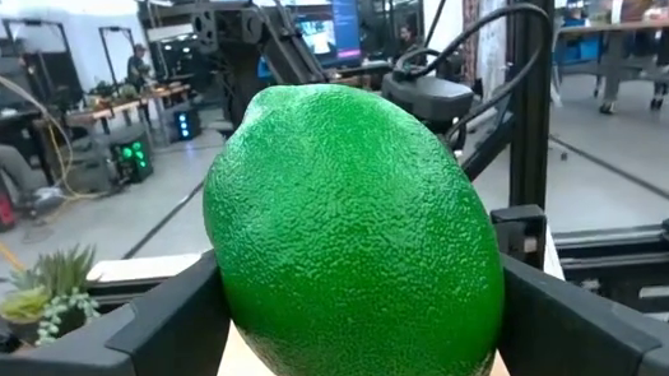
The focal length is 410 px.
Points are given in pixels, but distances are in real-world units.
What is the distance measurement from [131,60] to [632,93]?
6556 millimetres

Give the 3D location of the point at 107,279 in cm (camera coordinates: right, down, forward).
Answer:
(-40.0, 16.2, 70.2)

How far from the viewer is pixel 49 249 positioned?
10.447 ft

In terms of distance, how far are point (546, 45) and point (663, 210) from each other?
300.0 cm

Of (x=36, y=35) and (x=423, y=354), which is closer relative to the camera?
(x=423, y=354)

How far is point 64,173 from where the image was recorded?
4371mm

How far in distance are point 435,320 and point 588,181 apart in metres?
3.866

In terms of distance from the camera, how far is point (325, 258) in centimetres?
7.7

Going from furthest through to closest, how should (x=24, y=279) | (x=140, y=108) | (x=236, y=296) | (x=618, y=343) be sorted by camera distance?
(x=140, y=108)
(x=24, y=279)
(x=236, y=296)
(x=618, y=343)

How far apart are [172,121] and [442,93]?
18.697 ft

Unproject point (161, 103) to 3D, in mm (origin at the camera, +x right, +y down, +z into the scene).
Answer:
(-2277, -1102, 5353)

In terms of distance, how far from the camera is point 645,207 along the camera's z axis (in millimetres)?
2818

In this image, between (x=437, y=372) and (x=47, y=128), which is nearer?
(x=437, y=372)

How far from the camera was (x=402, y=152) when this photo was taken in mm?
84

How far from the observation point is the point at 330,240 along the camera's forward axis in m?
0.077

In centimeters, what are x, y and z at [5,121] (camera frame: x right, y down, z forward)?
(-324.7, -65.6, 393.3)

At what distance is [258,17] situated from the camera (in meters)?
0.450

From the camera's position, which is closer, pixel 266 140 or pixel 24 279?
pixel 266 140

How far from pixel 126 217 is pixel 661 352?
4.165 metres

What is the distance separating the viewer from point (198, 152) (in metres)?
5.674

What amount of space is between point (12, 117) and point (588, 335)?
514.0cm

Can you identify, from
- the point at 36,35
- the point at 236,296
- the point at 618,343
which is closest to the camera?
the point at 618,343

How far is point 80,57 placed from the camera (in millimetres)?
4570
